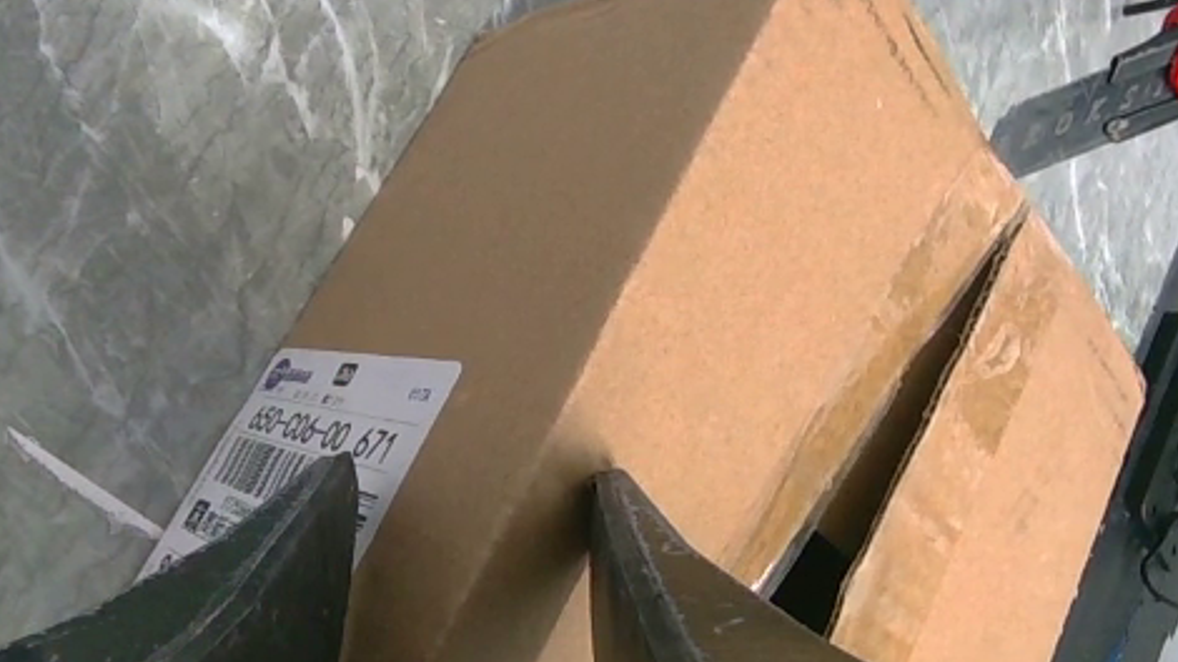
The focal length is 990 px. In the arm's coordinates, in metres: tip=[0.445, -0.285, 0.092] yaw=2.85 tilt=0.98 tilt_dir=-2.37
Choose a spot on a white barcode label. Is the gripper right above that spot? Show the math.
White barcode label: at (322, 402)
Spot straight below the gripper: (466, 486)
Error right in the picture: about 0.000 m
Error up in the picture: about 0.008 m
Picture right, in the arm's axes = (cos(yaw), sin(yaw)) = (cos(2.85), sin(2.85)) = (-0.958, 0.287)
Picture up, in the arm's axes = (-sin(yaw), cos(yaw)) = (-0.287, -0.958)
Move = error right * picture right + error up * picture up = 0.000 * (-0.958, 0.287) + 0.008 * (-0.287, -0.958) = (-0.002, -0.008) m
Goal = tip + move = (0.445, -0.285) + (-0.002, -0.008) = (0.443, -0.293) m
Distance to move = sqrt((-0.002)^2 + (-0.008)^2) = 0.008 m
Lined up (within 0.02 m)? 0.008 < 0.02, so yes
